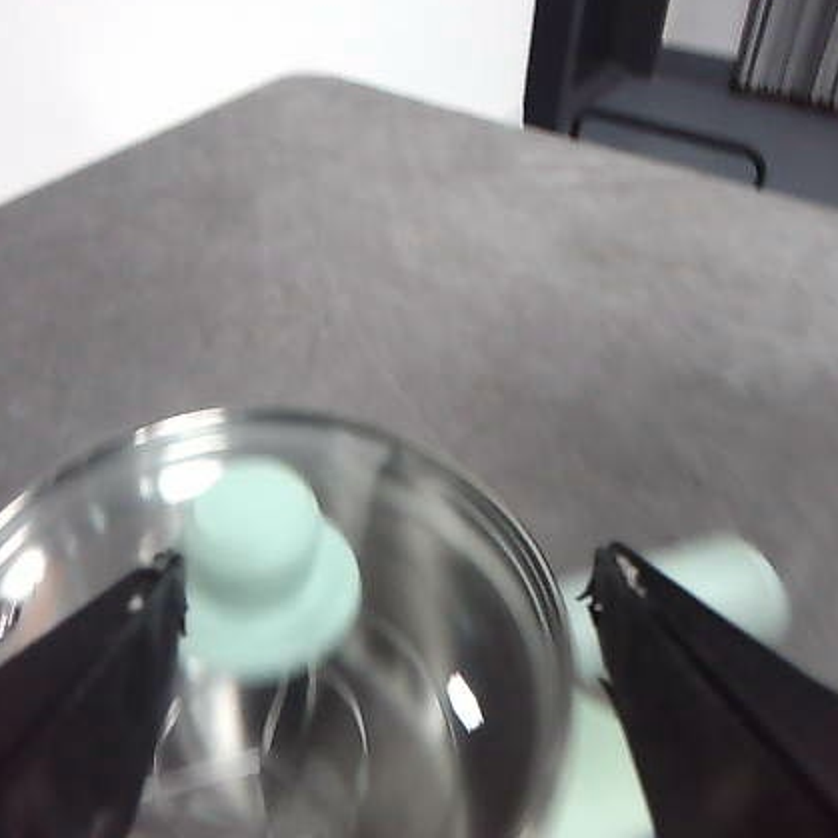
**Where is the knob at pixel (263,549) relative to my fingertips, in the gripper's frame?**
Left: 30 millimeters, down: 41 millimeters, forward: 71 millimeters.

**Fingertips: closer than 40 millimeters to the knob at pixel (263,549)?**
No.

